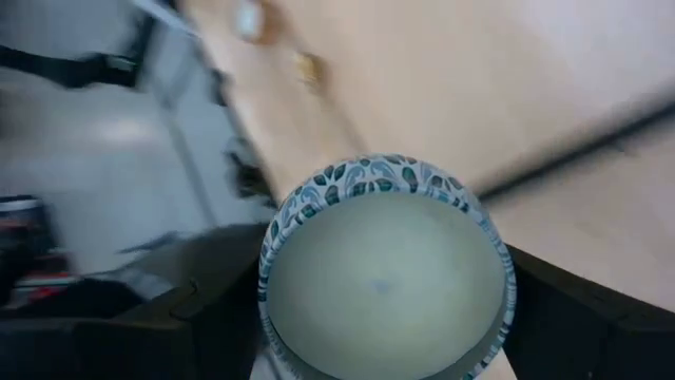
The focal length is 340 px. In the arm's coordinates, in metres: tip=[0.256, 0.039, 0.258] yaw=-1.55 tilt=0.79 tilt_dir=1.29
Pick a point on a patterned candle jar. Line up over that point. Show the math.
Patterned candle jar: pixel (385, 290)
Spot straight below the gripper: (372, 250)
Offset right in the picture: about 0.016 m
Offset up in the picture: about -0.003 m
Picture right, in the arm's axes = (cos(yaw), sin(yaw)) = (cos(-1.55), sin(-1.55)) = (0.021, -1.000)
Picture up, in the arm's axes = (-sin(yaw), cos(yaw)) = (1.000, 0.021)
Move = offset right * picture right + offset up * picture up = 0.016 * (0.021, -1.000) + (-0.003) * (1.000, 0.021) = (-0.003, -0.016) m
Target = tip + move = (0.256, 0.039) + (-0.003, -0.016) = (0.253, 0.023) m
Length of the move = sqrt((-0.003)^2 + (-0.016)^2) = 0.016 m
Already lined up (within 0.02 m)? 0.016 < 0.02, so yes
